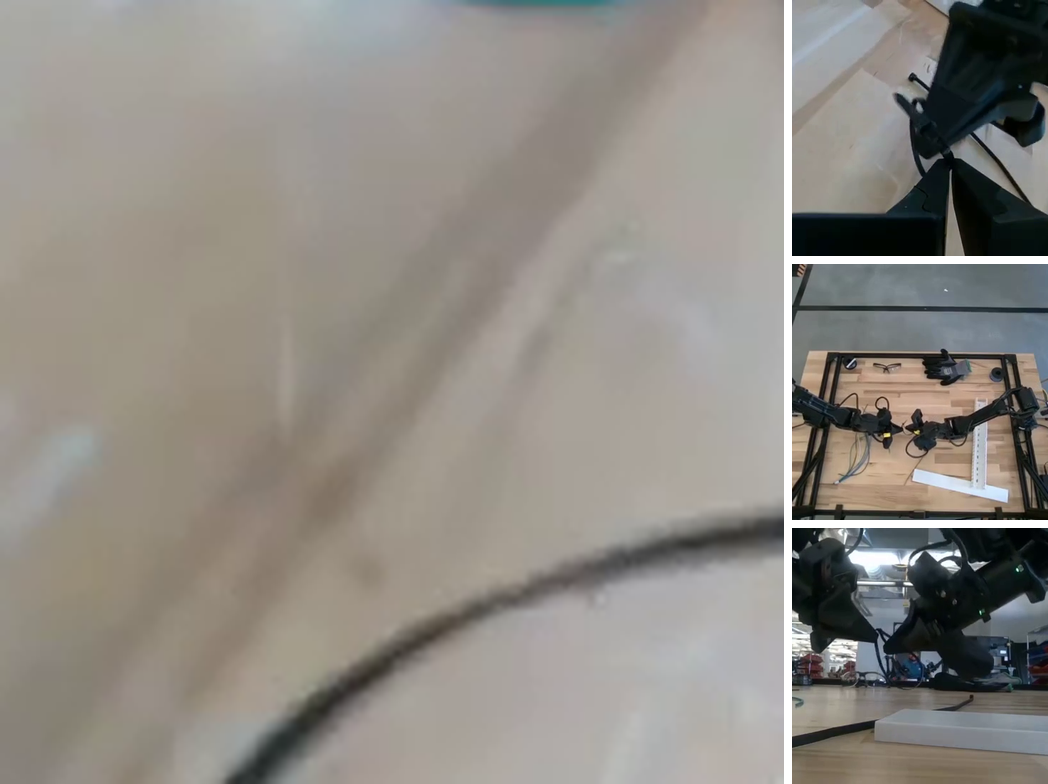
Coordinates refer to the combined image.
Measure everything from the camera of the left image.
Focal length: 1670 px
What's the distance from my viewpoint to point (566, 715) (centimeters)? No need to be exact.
Approx. 18 cm.

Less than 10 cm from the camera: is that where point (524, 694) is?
No.

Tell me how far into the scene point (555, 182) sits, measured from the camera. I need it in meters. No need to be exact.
Approx. 0.20 m.

